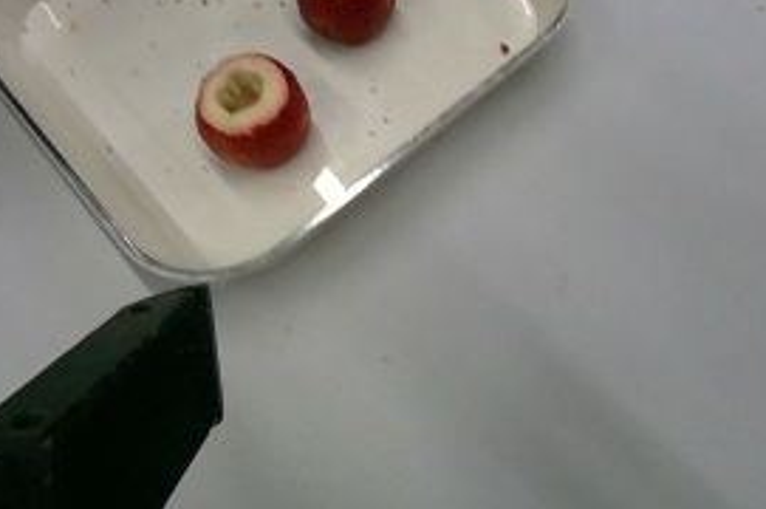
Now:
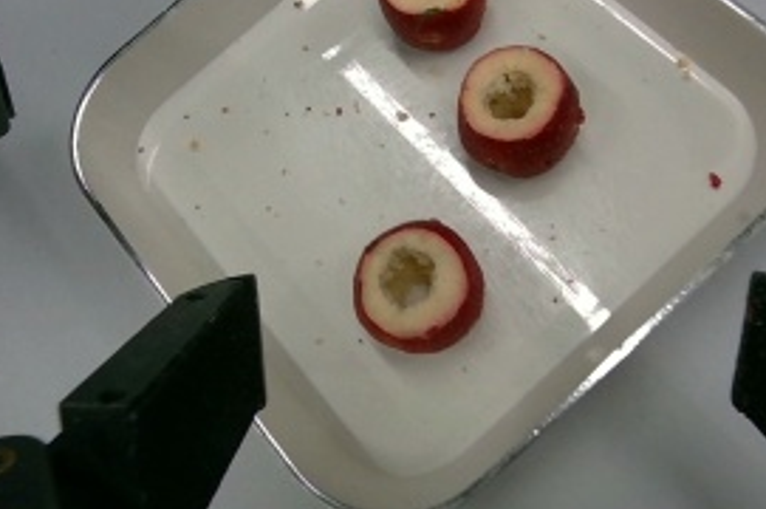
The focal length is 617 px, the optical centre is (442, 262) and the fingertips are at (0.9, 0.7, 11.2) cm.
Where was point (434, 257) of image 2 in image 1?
[263, 75]
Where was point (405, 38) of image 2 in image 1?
out of view
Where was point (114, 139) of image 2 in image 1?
[1, 16]
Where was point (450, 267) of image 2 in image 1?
[276, 82]
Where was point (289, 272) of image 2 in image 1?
[148, 119]
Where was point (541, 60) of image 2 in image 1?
out of view
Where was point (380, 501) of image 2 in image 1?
[200, 269]
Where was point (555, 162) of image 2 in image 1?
[377, 33]
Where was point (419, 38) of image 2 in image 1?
out of view
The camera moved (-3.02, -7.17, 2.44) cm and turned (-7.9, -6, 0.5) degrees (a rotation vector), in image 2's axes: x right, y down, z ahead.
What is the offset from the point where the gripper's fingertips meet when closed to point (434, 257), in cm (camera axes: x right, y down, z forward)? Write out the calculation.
Same point in image 1: (263, 75)
Lens distortion: small
With the camera's turn undone = (263, 75) rotated by (7.9, 6, -0.5) degrees = (322, -15)
Disparity in y = -15 - 257 = -272 px
Pixels from centre = -15 - 262 = -277 px
Depth = (focal length * move down - pixels from centre * move ahead) / disparity = (617 * (-7.17) - (-277) * 2.44) / (-272) = (-4423.89 - (-675.88)) / (-272) = -3748.01 / (-272) = 13.8 cm
Right of the camera = (x - centre x) * depth / focal length = (434 - 442) * 13.8 / 617 = -0.2 cm
Down from the camera = (y - centre y) * depth / focal length = (257 - 262) * 13.8 / 617 = -0.1 cm
From the fingertips = (right, down, depth) - fingertips = (-0.2, -0.1, 13.8) - (0.9, 0.7, 11.2) = (-1.1, -0.8, 2.6) cm
Between the fingers? no
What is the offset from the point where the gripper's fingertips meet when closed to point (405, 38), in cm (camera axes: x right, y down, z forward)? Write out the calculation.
Same point in image 1: out of view, so can't triangulate
Depth by eye ≈ 16.5 cm
Right of the camera = (x - centre x) * depth / focal length = (405 - 442) * 16.5 / 617 = -1.0 cm
Down from the camera = (y - centre y) * depth / focal length = (38 - 262) * 16.5 / 617 = -6.0 cm
From the fingertips = (right, down, depth) - fingertips = (-1.0, -6.0, 16.5) - (0.9, 0.7, 11.2) = (-1.9, -6.7, 5.3) cm
Between the fingers? no
